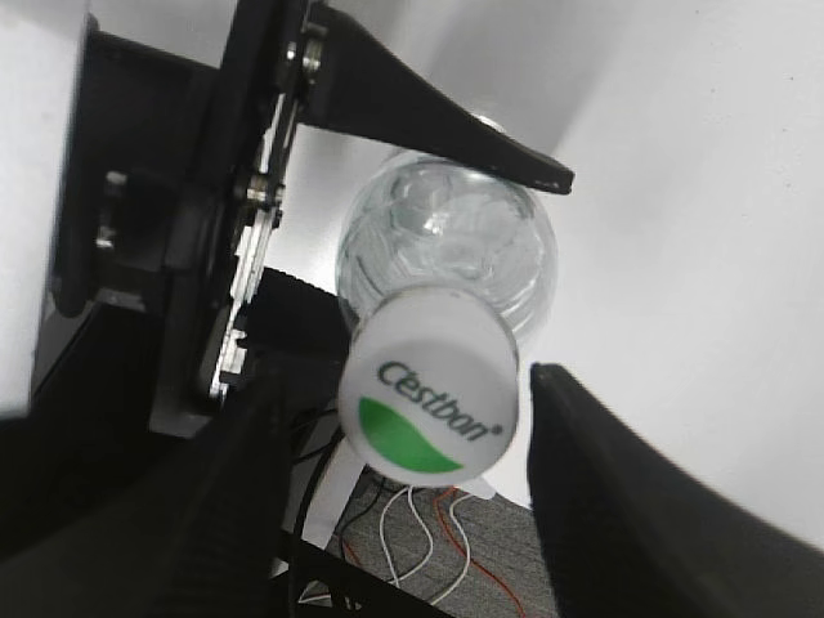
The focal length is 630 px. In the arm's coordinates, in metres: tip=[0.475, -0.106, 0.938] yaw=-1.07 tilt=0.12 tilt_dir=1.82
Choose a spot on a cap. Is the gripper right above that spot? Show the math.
Cap: pixel (431, 403)
Going straight down, the gripper lands at: (409, 418)
Error right in the picture: about 0.006 m
Error up in the picture: about 0.014 m
Picture right, in the arm's axes = (cos(yaw), sin(yaw)) = (cos(-1.07), sin(-1.07)) = (0.480, -0.877)
Picture up, in the arm's axes = (-sin(yaw), cos(yaw)) = (0.877, 0.480)
Move = error right * picture right + error up * picture up = 0.006 * (0.480, -0.877) + 0.014 * (0.877, 0.480) = (0.015, 0.001) m
Goal = tip + move = (0.475, -0.106) + (0.015, 0.001) = (0.490, -0.105) m
Distance to move = sqrt(0.015^2 + 0.001^2) = 0.015 m
Lined up (within 0.02 m)? 0.015 < 0.02, so yes
